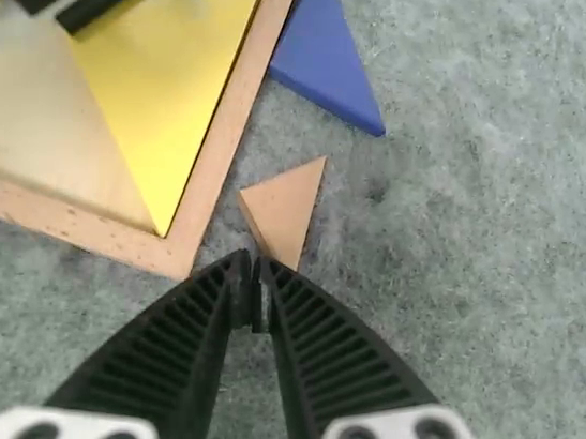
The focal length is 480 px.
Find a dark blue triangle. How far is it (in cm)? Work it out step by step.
Position in the image: (315, 61)
Edges: (271, 76), (355, 46)
Apparent size = √((355 - 271)² + (76 - 46)²) = 89 px
Physical size ≈ 3.4 cm
Distance = focal length × physical size / apparent size = 480 × 3.4 / 89 = 18.3 cm
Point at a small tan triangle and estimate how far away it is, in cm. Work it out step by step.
Position in the image: (276, 206)
Edges: (239, 194), (311, 213)
Apparent size = √((311 - 239)² + (213 - 194)²) = 74 px
Physical size ≈ 2.5 cm
Distance = focal length × physical size / apparent size = 480 × 2.5 / 74 = 16.2 cm
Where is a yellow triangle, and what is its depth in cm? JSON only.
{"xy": [155, 59], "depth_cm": 15.0}
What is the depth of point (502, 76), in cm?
20.7
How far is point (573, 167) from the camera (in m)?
0.211
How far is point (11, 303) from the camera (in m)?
0.132
